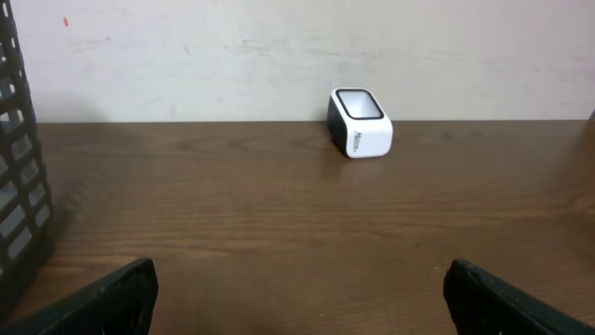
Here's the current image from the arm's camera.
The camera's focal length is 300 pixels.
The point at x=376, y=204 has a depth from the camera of 41 cm.
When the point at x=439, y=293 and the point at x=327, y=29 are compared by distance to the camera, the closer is the point at x=439, y=293.
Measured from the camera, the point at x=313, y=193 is 42 cm away.
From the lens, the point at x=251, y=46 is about 54 cm away.
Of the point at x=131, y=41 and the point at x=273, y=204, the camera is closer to the point at x=273, y=204.
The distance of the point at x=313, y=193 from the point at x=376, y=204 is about 9 cm.
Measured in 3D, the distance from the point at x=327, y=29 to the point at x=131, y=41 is 34 cm.
